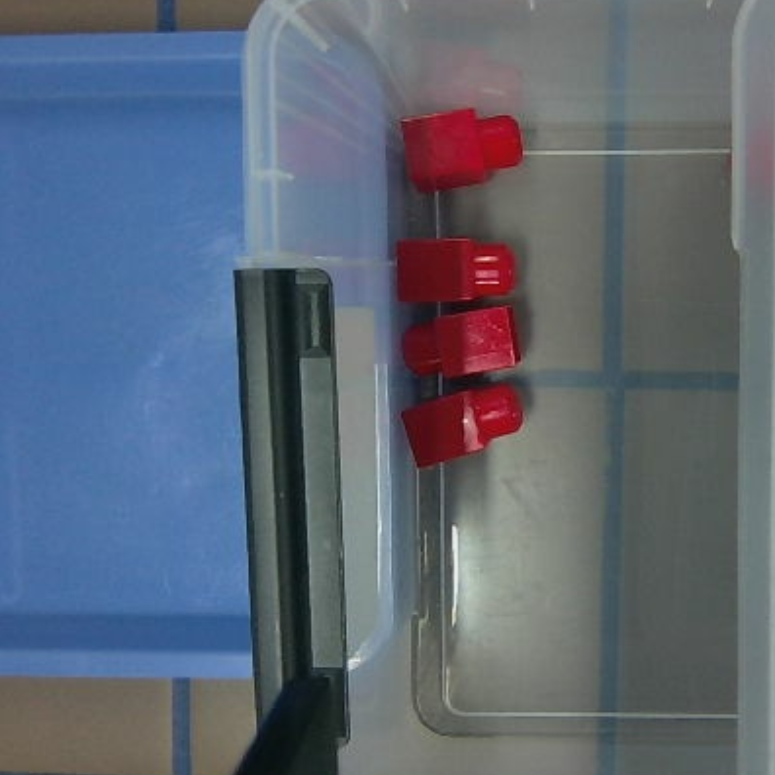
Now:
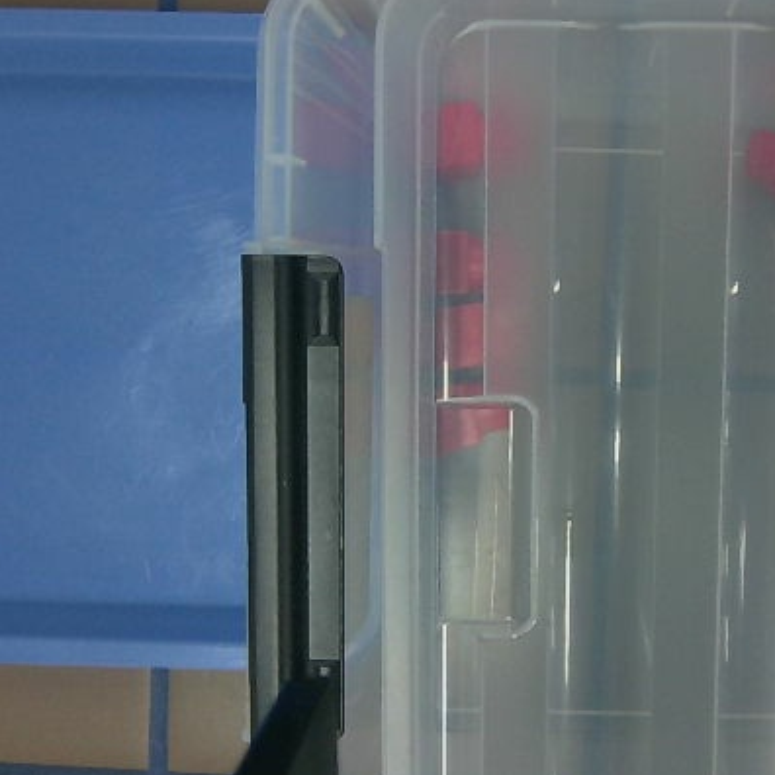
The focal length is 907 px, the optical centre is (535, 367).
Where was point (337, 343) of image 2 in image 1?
[329, 354]
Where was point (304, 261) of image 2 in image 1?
[293, 274]
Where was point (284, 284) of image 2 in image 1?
[274, 298]
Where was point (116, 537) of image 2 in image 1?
[134, 550]
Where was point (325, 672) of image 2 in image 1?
[329, 678]
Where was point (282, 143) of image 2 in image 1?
[268, 159]
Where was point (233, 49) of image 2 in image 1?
[234, 66]
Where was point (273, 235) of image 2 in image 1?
[262, 250]
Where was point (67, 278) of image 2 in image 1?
[79, 297]
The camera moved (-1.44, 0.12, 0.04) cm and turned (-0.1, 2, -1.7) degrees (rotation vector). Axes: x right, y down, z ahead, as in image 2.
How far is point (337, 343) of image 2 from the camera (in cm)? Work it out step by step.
Same point in image 1: (329, 354)
Lens distortion: small
With the camera's turn undone = (329, 354) rotated by (0.1, -2, 1.7) degrees = (296, 346)
Disparity in x = 296 − 337 = -41 px
Pixels from centre = 296 − 535 = -239 px
Depth = (focal length × move right − pixels from centre × move ahead) / disparity = (907 × (-1.44) − (-239) × 0.04) / (-41) = (-1306.08 − (-9.56)) / (-41) = -1296.52 / (-41) = 31.6 cm
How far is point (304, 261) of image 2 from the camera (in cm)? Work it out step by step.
Same point in image 1: (293, 274)
Lens distortion: small
With the camera's turn undone = (293, 274) rotated by (0.1, -2, 1.7) degrees = (262, 264)
Disparity in x = 262 − 304 = -42 px
Pixels from centre = 262 − 535 = -273 px
Depth = (focal length × move right − pixels from centre × move ahead) / disparity = (907 × (-1.44) − (-273) × 0.04) / (-42) = (-1306.08 − (-10.92)) / (-42) = -1295.16 / (-42) = 30.8 cm
